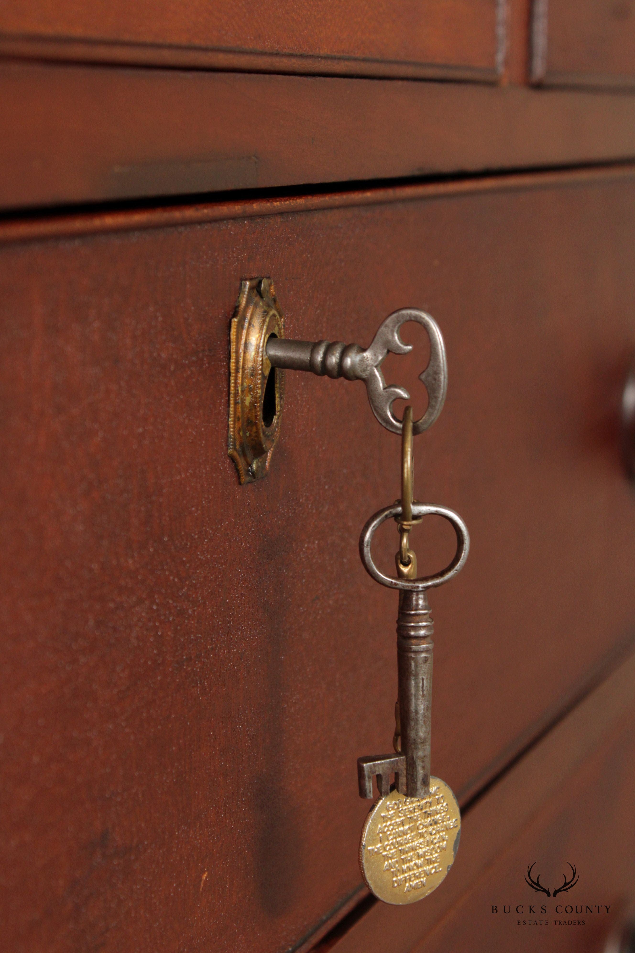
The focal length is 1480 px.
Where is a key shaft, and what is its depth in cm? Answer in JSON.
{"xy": [414, 687], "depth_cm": 35.3}
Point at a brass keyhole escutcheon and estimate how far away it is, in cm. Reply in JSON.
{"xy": [254, 379], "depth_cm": 34.2}
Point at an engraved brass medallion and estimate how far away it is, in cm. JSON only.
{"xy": [409, 843], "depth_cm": 36.9}
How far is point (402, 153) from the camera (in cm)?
38.9
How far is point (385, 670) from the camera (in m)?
0.426
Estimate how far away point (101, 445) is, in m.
0.309
